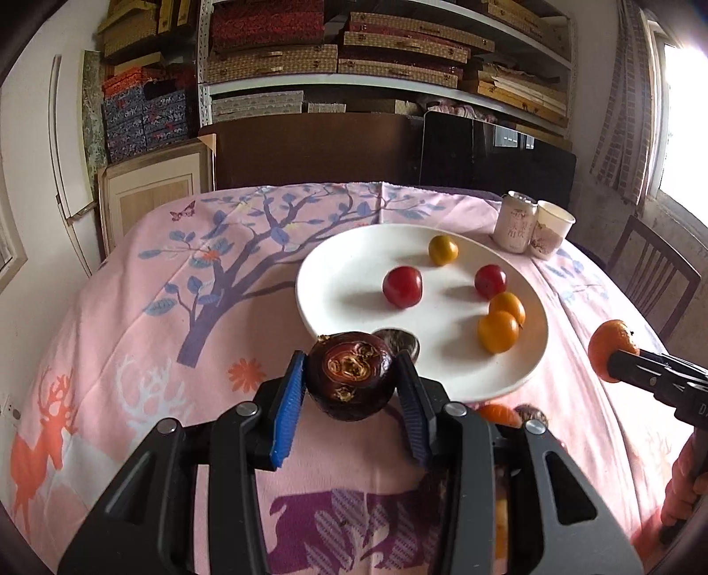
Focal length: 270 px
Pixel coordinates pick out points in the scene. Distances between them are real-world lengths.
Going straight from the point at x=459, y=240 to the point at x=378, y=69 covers 971 millimeters.
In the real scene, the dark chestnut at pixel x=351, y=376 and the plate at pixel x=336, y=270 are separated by 196 millimeters, point to point.
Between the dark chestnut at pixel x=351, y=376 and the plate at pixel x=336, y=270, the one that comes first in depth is the dark chestnut.
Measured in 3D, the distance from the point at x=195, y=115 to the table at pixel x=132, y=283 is 1057 millimeters.
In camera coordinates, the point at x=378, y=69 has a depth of 831 millimeters.
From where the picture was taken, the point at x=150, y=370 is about 189 millimeters away.
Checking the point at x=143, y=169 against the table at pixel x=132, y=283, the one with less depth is the table at pixel x=132, y=283.
